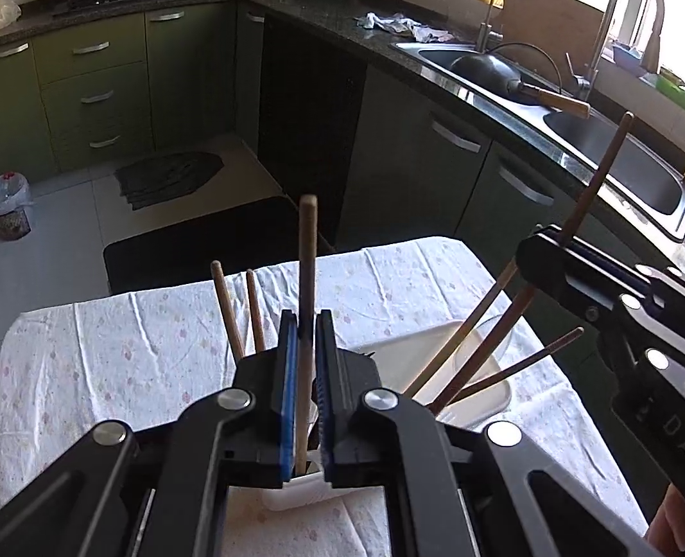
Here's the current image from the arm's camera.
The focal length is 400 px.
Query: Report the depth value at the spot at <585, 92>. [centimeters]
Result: 80.1
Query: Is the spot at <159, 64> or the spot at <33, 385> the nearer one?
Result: spot at <33, 385>
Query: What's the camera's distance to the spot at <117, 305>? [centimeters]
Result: 37.6
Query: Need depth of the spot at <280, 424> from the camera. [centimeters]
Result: 7.9
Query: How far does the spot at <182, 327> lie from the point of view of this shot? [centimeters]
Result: 37.8
